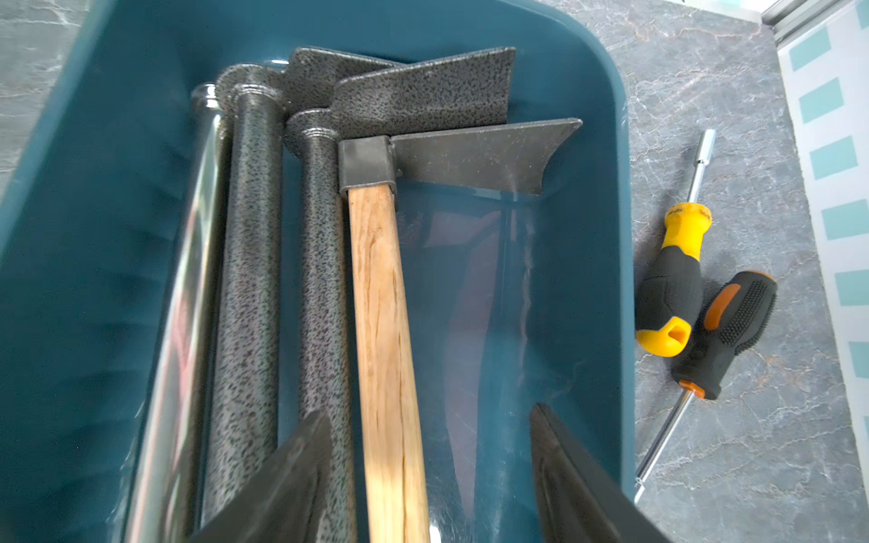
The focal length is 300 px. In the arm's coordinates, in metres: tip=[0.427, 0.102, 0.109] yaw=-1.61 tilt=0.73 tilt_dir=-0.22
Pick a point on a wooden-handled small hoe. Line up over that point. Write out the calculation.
Wooden-handled small hoe: pixel (380, 305)
Spot straight below the gripper: (415, 414)
Error right in the image ≈ -0.017 m
Error up in the image ≈ 0.043 m
Image right, in the arm's axes = (cos(yaw), sin(yaw)) = (cos(-1.61), sin(-1.61)) = (-0.039, -0.999)
Image up, in the arm's axes = (-sin(yaw), cos(yaw)) = (0.999, -0.039)
Move = error right × image right + error up × image up = -0.017 × (-0.039, -0.999) + 0.043 × (0.999, -0.039) = (0.044, 0.015) m
Target = tip + move = (0.427, 0.102) + (0.044, 0.015) = (0.471, 0.117) m
Length of the move = √(0.044² + 0.015²) = 0.046 m
Lined up already (within 0.02 m)? 0.046 ≥ 0.02, so no
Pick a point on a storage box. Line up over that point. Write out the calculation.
Storage box: pixel (578, 94)
Spot straight below the gripper: (415, 414)
Error right in the image ≈ 0.094 m
Error up in the image ≈ 0.163 m
Image right, in the arm's axes = (cos(yaw), sin(yaw)) = (cos(-1.61), sin(-1.61)) = (-0.039, -0.999)
Image up, in the arm's axes = (-sin(yaw), cos(yaw)) = (0.999, -0.039)
Move = error right × image right + error up × image up = 0.094 × (-0.039, -0.999) + 0.163 × (0.999, -0.039) = (0.159, -0.100) m
Target = tip + move = (0.427, 0.102) + (0.159, -0.100) = (0.586, 0.002) m
Length of the move = √(0.159² + (-0.100)²) = 0.188 m
Lined up already (within 0.02 m)? 0.188 ≥ 0.02, so no
